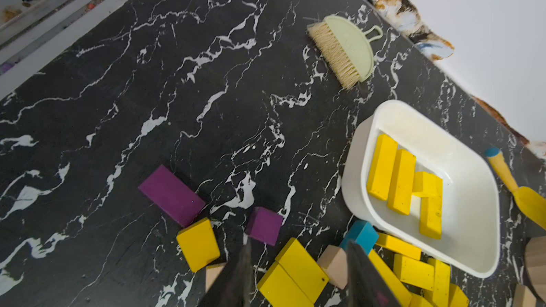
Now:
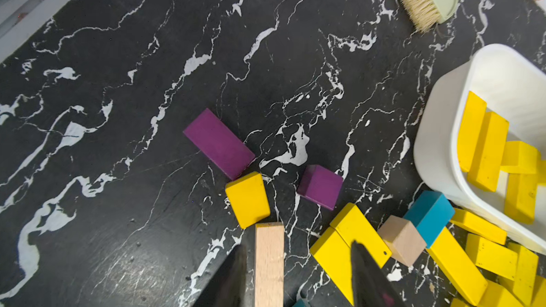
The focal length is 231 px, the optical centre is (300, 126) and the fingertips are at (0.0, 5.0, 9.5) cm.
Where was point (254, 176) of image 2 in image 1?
[205, 222]
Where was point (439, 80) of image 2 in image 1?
[357, 128]
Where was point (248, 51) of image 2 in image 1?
[200, 112]
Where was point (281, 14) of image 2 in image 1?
[230, 80]
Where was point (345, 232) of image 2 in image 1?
[288, 265]
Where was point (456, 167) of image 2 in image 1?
[366, 201]
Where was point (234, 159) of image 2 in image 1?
[186, 208]
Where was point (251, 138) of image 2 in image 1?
[203, 188]
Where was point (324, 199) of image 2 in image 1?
[266, 237]
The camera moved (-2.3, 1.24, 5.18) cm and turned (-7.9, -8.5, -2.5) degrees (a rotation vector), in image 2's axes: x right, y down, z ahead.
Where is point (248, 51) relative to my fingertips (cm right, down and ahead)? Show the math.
Same point in image 1: (200, 112)
Lens distortion: small, but non-square pixels can throw off triangulation
Depth ≈ 23.5 cm
Right of the camera ≈ -5.3 cm
Down from the camera ≈ -7.1 cm
Offset = (right, down, depth) − fingertips = (-5.3, -7.1, 23.5) − (0.0, 5.0, 9.5) = (-5.3, -12.1, 14.0) cm
Is that point where the fingertips would close? no
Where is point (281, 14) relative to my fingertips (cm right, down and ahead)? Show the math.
Same point in image 1: (230, 80)
Lens distortion: small, but non-square pixels can throw off triangulation
Depth ≈ 25.1 cm
Right of the camera ≈ -2.0 cm
Down from the camera ≈ -11.4 cm
Offset = (right, down, depth) − fingertips = (-2.0, -11.4, 25.1) − (0.0, 5.0, 9.5) = (-2.0, -16.4, 15.6) cm
Is that point where the fingertips would close? no
